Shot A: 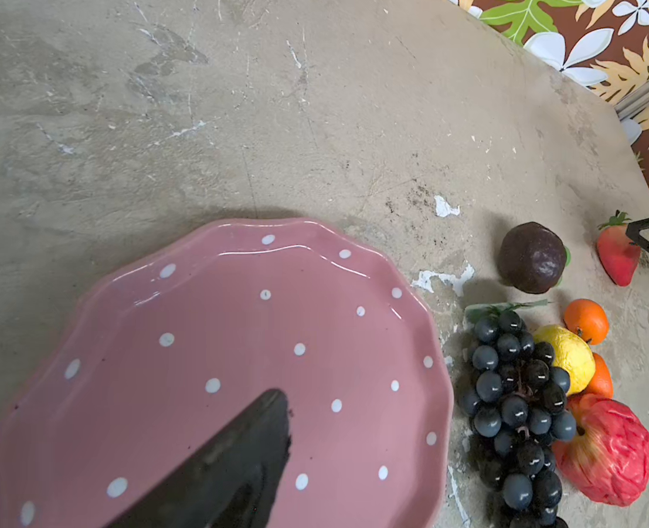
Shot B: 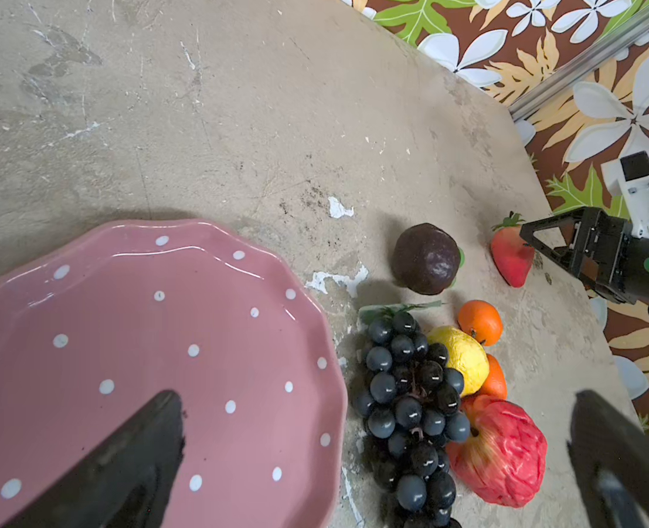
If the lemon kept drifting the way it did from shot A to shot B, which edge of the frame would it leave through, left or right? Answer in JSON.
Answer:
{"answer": "left"}
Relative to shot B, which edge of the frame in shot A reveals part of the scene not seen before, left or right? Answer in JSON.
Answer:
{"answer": "left"}
